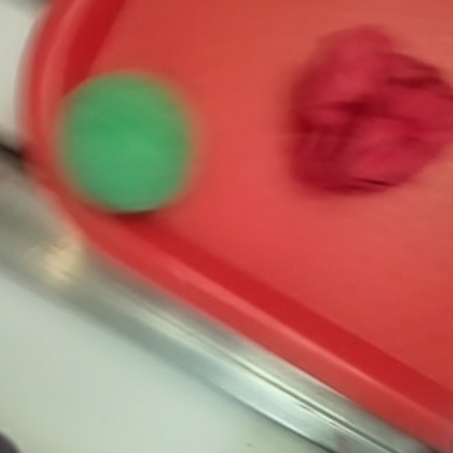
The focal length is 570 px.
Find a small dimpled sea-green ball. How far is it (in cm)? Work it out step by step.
Position in the image: (131, 141)
Endpoints: (124, 76), (124, 211)
Size in the image = 211 - 76 = 135 px
Physical size ≈ 4.7 cm
Distance from the camera = focal length * physical size / size in the image = 570 * 4.7 / 135 = 19.8 cm
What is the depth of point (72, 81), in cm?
20.7
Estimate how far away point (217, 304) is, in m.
0.21
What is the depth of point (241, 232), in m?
0.22
